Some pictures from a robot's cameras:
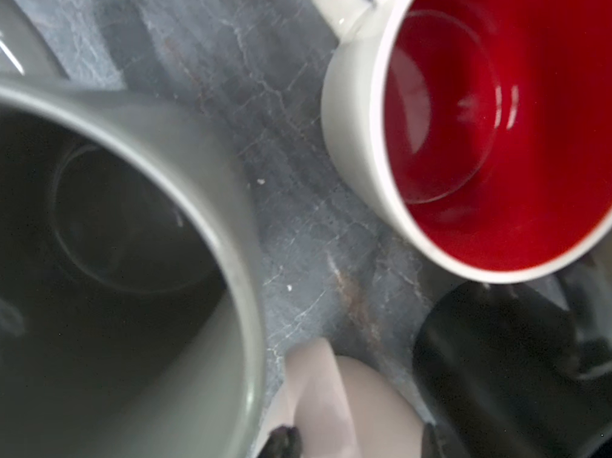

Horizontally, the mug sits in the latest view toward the right.
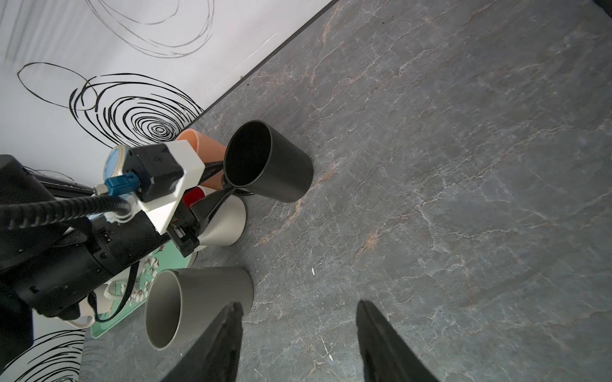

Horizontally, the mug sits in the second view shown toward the left.
